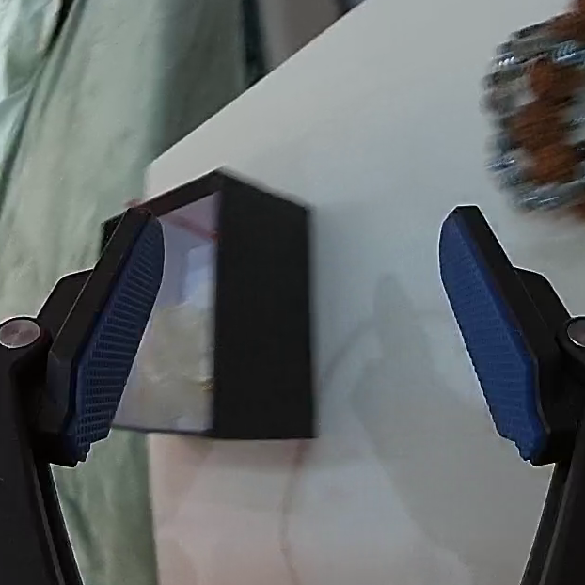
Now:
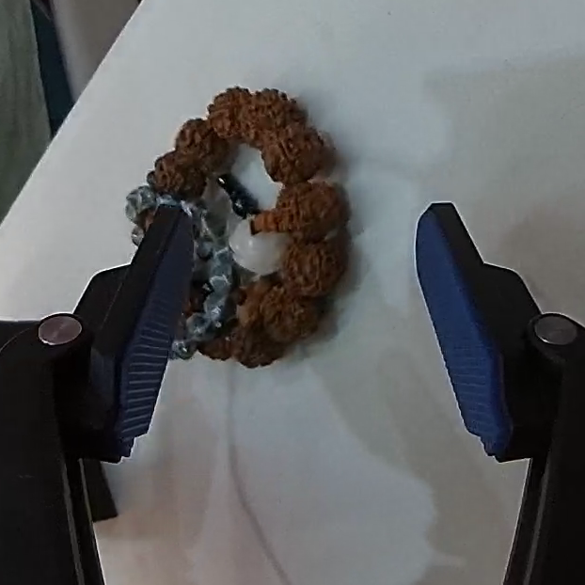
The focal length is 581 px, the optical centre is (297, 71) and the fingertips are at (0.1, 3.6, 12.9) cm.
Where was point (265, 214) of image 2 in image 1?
out of view
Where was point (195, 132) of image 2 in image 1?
out of view
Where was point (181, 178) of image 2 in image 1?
[575, 33]
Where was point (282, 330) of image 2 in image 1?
out of view
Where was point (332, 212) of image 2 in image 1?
out of view
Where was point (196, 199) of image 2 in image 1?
out of view
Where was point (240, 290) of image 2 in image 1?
out of view
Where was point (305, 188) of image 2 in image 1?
out of view
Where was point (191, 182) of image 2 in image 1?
out of view
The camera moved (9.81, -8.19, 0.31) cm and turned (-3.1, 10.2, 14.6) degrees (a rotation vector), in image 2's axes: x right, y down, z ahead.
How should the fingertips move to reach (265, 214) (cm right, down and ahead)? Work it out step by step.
In image 1: out of view, so can't triangulate
Depth by eye ≈ 17.1 cm
Right of the camera = (x − centre x) × depth ÷ focal length = (265 − 297) × 17.1 ÷ 581 = -0.9 cm
Down from the camera = (y − centre y) × depth ÷ focal length = (214 − 71) × 17.1 ÷ 581 = 4.2 cm
From the fingertips = (right, down, depth) − fingertips = (-0.9, 4.2, 17.1) − (0.1, 3.6, 12.9) = (-1.0, 0.6, 4.2) cm
Between the fingers? no
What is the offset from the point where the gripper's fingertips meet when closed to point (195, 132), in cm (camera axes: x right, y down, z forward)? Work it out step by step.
In image 1: out of view, so can't triangulate
Depth by eye ≈ 19.8 cm
Right of the camera = (x − centre x) × depth ÷ focal length = (195 − 297) × 19.8 ÷ 581 = -3.5 cm
Down from the camera = (y − centre y) × depth ÷ focal length = (132 − 71) × 19.8 ÷ 581 = 2.1 cm
From the fingertips = (right, down, depth) − fingertips = (-3.5, 2.1, 19.8) − (0.1, 3.6, 12.9) = (-3.6, -1.5, 6.9) cm
Between the fingers? no
